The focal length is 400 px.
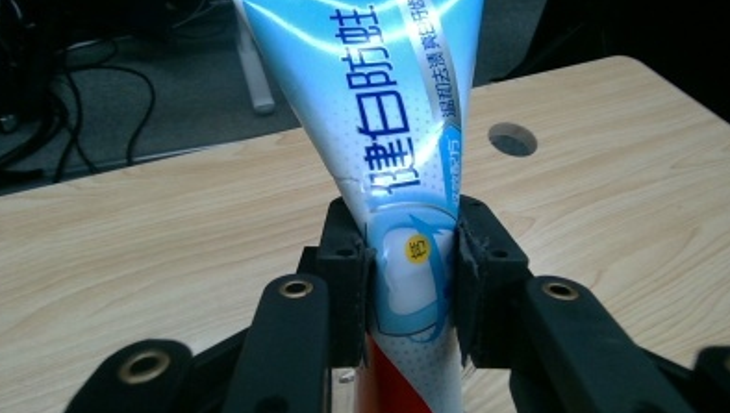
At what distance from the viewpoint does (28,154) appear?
3.851ft

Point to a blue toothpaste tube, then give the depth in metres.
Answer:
(393, 156), 0.090 metres

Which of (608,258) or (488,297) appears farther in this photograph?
(608,258)

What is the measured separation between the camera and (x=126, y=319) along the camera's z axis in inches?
10.45

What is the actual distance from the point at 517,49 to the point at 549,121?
1561mm

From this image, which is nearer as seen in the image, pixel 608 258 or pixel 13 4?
pixel 608 258

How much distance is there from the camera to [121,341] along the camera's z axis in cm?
25.7

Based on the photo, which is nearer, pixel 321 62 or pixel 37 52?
pixel 321 62

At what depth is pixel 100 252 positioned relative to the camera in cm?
29.3

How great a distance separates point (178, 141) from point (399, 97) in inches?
51.85

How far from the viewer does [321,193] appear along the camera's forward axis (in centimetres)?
34.0

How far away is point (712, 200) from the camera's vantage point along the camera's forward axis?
0.364 metres

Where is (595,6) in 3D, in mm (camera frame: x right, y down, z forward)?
(670, -582, 1156)

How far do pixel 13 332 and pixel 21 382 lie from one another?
0.036m

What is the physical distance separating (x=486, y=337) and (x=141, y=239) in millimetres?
295

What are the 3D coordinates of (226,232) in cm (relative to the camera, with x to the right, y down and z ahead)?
(-10.7, 2.0, 31.1)

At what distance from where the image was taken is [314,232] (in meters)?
0.317

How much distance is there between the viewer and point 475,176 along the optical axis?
36.5cm
